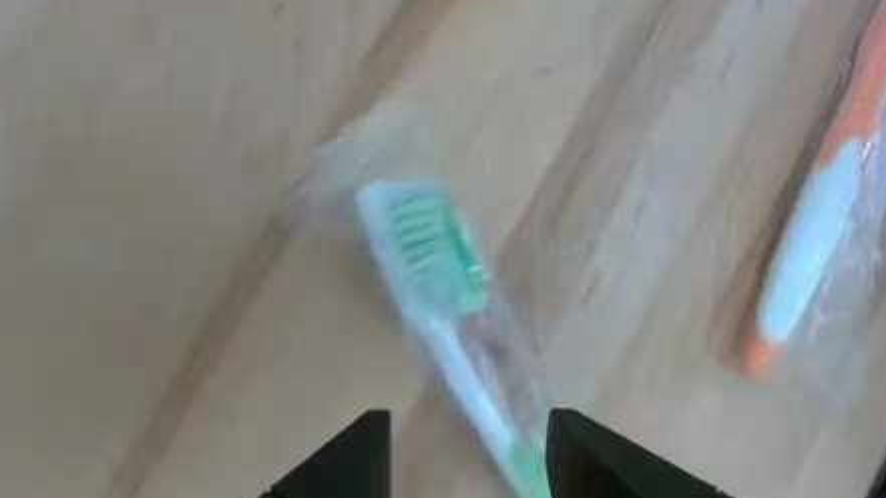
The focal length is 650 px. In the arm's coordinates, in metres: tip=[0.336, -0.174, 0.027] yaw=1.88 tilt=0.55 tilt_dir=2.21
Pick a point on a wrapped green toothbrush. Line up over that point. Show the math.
Wrapped green toothbrush: at (443, 312)
Spot straight below the gripper: (377, 385)
Gap right in the image ≈ 0.016 m
Gap up in the image ≈ 0.014 m
Image right, in the arm's axes = (cos(yaw), sin(yaw)) = (cos(1.88), sin(1.88)) = (-0.304, 0.953)
Image up, in the arm's axes = (-sin(yaw), cos(yaw)) = (-0.953, -0.304)
Move = gap right × image right + gap up × image up = 0.016 × (-0.304, 0.953) + 0.014 × (-0.953, -0.304) = (-0.018, 0.011) m
Target = tip + move = (0.336, -0.174) + (-0.018, 0.011) = (0.318, -0.163) m
Distance to move = √((-0.018)² + 0.011²) = 0.021 m
Lined up before the move (within 0.02 m)? 0.021 ≥ 0.02, so no
